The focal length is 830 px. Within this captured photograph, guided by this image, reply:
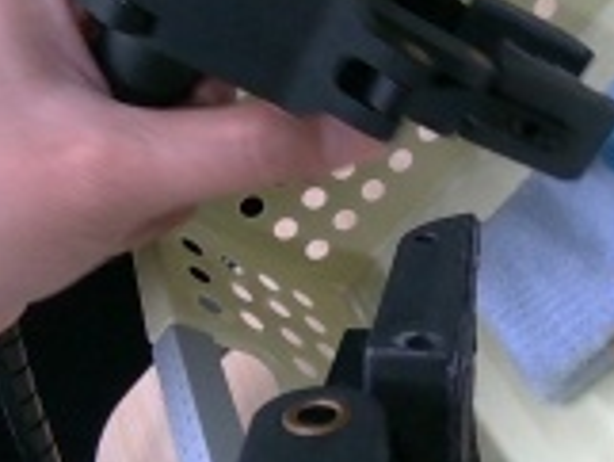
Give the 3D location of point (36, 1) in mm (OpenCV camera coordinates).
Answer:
(-58, -51, 198)

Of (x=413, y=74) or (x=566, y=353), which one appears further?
(x=566, y=353)

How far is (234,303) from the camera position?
0.26 metres

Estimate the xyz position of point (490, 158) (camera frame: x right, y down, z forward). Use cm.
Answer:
(6.7, -2.6, 29.6)

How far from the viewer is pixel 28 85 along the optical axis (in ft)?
0.63

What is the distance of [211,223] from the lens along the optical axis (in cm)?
29.0

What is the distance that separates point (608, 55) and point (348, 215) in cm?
11.0

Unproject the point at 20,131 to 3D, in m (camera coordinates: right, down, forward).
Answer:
(-0.058, -0.021, 0.191)

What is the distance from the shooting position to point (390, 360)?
7.2cm

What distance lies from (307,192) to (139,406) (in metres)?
0.15

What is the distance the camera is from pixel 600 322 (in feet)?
0.66

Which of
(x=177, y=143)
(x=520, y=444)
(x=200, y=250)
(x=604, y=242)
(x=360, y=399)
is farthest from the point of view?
(x=200, y=250)

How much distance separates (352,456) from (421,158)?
24.4 centimetres

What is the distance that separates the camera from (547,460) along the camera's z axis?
0.737 ft

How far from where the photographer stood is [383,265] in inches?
12.36

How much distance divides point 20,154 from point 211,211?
0.10m

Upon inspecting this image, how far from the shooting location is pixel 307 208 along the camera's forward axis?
0.984 feet

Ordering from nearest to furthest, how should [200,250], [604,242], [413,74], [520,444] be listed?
[413,74]
[604,242]
[520,444]
[200,250]

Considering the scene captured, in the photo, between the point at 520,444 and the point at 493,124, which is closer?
the point at 493,124

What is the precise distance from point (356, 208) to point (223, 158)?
0.398ft

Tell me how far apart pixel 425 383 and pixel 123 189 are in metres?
0.13

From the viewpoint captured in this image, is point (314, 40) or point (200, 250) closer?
point (314, 40)

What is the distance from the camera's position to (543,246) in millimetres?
224
